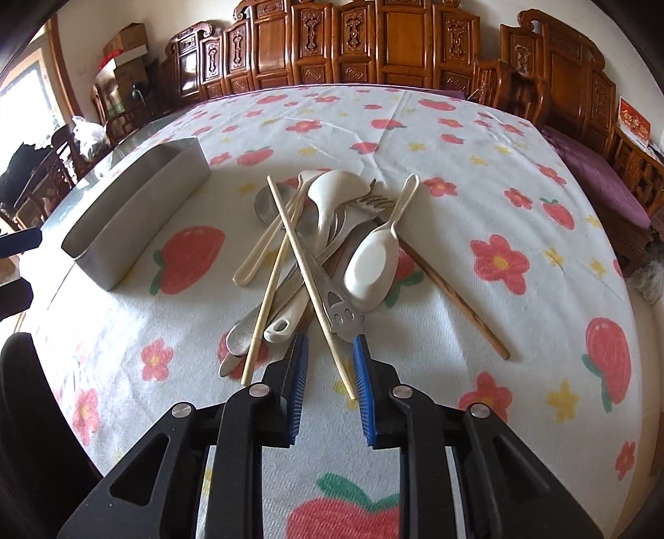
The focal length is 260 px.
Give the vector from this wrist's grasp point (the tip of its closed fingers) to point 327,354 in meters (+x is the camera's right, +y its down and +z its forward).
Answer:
(-0.003, 0.006, 0.013)

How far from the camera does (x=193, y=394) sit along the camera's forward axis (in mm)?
132

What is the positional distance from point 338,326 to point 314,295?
2.4cm

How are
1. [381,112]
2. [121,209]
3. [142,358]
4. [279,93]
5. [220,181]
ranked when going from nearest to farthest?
[142,358] < [121,209] < [220,181] < [381,112] < [279,93]

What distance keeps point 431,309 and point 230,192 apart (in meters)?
0.230

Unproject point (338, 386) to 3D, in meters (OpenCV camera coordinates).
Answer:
(0.004, 0.058, 0.131)

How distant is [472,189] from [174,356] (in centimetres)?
29.9

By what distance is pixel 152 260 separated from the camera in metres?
0.206

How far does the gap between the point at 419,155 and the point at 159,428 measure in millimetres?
323

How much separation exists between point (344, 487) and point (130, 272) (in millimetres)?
260

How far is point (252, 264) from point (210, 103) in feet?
2.687

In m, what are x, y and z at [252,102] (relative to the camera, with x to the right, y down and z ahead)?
(-0.198, -0.449, 0.510)

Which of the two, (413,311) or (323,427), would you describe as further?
(413,311)

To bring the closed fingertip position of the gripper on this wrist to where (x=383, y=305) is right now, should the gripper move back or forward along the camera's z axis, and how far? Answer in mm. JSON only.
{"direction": "forward", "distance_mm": 27}

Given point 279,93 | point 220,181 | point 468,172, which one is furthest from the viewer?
point 279,93

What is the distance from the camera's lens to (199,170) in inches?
10.32

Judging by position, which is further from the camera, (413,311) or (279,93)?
(279,93)

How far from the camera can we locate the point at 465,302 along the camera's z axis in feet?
0.485

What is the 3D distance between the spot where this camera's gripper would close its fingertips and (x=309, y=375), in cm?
2.3

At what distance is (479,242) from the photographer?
7.07 inches

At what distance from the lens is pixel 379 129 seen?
31.6 centimetres

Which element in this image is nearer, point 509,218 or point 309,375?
point 309,375

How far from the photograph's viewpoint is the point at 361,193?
19.6 centimetres

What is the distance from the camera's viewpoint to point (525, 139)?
12.23 inches

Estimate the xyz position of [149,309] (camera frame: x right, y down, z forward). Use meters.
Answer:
(-0.150, 0.024, 0.172)

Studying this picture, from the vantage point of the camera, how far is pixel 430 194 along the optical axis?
0.714 feet

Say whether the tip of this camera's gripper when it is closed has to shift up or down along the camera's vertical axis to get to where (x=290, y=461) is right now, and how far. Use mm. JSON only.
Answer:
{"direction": "down", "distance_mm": 58}
